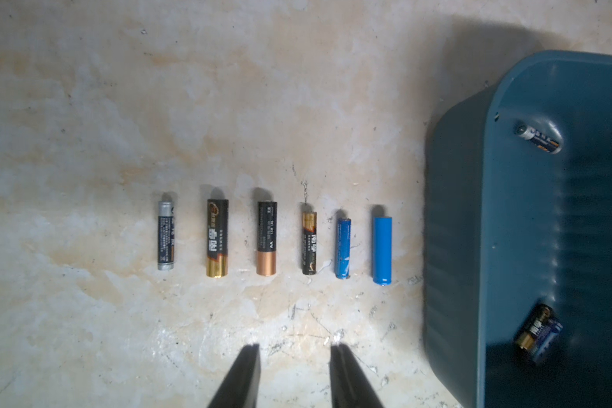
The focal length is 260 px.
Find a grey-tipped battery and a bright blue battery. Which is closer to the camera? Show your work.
Grey-tipped battery: pixel (164, 205), depth ≈ 16.9 cm
Bright blue battery: pixel (343, 223), depth ≈ 19.2 cm
Compare the depths: 16.9 < 19.2
Answer: grey-tipped battery
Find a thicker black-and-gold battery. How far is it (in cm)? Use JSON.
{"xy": [216, 204], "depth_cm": 17.0}
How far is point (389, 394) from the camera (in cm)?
21.8
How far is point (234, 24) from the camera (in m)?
0.178
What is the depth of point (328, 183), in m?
0.197
